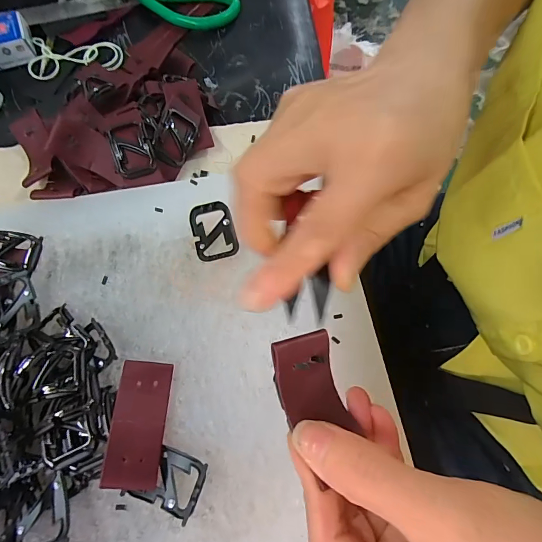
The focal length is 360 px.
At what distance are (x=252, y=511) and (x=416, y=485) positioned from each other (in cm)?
10.4

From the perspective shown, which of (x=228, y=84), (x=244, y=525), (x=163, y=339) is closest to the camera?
(x=244, y=525)

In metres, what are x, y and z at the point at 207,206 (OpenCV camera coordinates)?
(-0.042, -0.043, 0.239)

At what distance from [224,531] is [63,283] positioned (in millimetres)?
171

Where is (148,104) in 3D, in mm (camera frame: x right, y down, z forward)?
(-100, -136, 294)

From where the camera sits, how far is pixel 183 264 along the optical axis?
9.22 inches

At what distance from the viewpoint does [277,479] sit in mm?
195

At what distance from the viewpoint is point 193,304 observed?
0.226 meters

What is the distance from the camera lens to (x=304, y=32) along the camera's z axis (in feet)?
1.218

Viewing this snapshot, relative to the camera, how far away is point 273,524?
0.610 feet

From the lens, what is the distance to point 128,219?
0.800ft

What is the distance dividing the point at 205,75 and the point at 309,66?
102 mm

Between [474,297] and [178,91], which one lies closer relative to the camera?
[474,297]

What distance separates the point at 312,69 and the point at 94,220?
0.253 m

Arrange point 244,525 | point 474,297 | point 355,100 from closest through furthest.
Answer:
point 355,100 < point 244,525 < point 474,297

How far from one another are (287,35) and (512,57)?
21.6 centimetres

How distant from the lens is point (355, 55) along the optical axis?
2.985ft

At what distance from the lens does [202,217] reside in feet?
0.786

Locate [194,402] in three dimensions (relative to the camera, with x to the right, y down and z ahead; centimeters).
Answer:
(-4.4, 7.5, 20.6)

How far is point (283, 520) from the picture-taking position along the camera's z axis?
0.614 feet

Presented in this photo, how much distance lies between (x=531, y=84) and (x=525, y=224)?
9.4 centimetres

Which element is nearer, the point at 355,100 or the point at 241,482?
the point at 355,100
